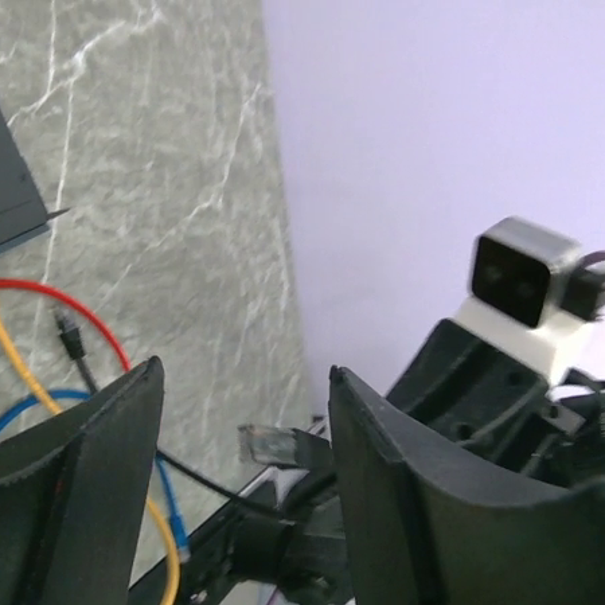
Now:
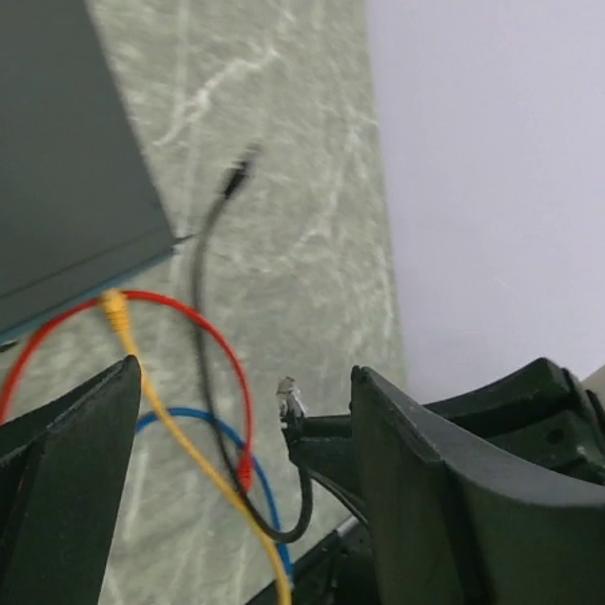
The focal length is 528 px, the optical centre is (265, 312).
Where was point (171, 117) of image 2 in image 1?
[42, 81]
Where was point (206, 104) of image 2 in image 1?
[83, 67]
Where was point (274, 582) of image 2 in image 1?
[166, 557]
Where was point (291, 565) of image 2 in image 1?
[186, 537]
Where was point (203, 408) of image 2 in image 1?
[86, 388]
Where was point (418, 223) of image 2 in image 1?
[313, 196]
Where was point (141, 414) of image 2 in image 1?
[21, 398]
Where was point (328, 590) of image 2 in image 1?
[225, 557]
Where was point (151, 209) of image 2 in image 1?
[16, 181]
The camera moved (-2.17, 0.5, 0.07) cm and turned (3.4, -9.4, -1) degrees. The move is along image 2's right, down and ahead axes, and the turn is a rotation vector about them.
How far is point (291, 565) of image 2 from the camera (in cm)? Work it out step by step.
Same point in image 1: (186, 537)
Lens distortion: small
Corrected for the turn = (186, 537) rotated by (-3.4, 9.4, 1) degrees = (268, 571)
Disparity in x = 268 - 291 = -23 px
Pixels from centre = 268 - 265 = 3 px
Depth = (focal length · move right - pixels from centre · move ahead) / disparity = (528 · (-2.17) - 3 · 0.07) / (-23) = (-1145.76 - 0.21) / (-23) = -1145.97 / (-23) = 49.8 cm
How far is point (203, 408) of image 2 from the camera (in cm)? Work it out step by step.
Same point in image 1: (86, 388)
Lens distortion: small
Corrected for the turn = (86, 388) rotated by (-3.4, 9.4, 1) degrees = (176, 414)
Disparity in x = 176 - 203 = -27 px
Pixels from centre = 176 - 265 = -89 px
Depth = (focal length · move right - pixels from centre · move ahead) / disparity = (528 · (-2.17) - (-89) · 0.07) / (-27) = (-1145.76 - (-6.23)) / (-27) = -1139.53 / (-27) = 42.2 cm
